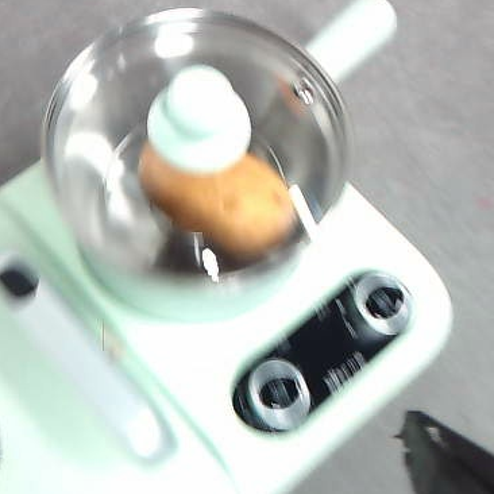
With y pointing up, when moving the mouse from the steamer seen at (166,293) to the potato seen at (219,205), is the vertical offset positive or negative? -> Positive
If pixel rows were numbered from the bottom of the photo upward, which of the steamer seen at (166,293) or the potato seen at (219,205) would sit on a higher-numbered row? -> The potato
